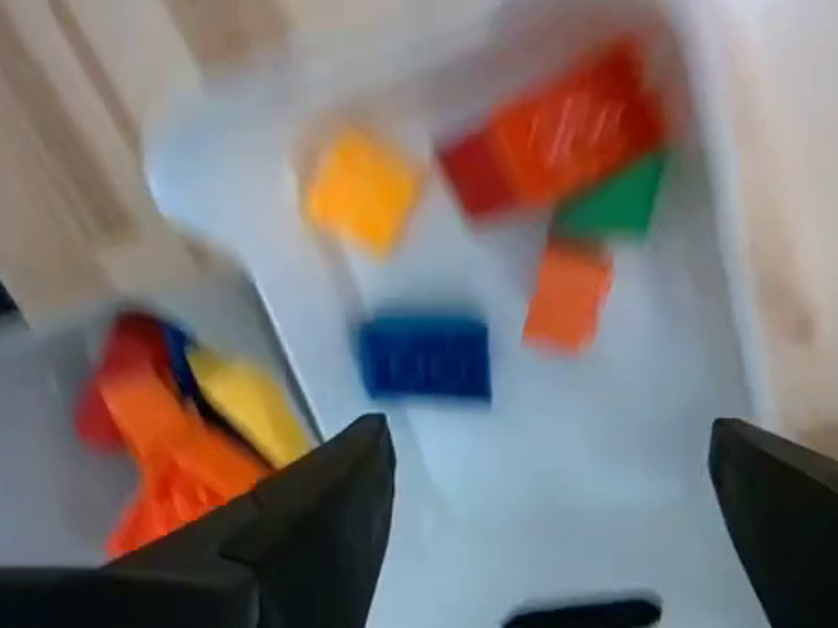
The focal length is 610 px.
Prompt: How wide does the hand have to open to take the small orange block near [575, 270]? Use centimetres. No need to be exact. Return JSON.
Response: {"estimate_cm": 2}

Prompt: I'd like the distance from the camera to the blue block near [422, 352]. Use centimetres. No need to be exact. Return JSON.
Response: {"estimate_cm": 22}

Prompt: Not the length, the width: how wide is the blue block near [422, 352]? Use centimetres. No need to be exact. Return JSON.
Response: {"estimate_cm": 3}

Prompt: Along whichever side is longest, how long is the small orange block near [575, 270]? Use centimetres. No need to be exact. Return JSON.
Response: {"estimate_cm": 3}

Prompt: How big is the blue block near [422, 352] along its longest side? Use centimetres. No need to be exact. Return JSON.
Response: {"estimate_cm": 5}

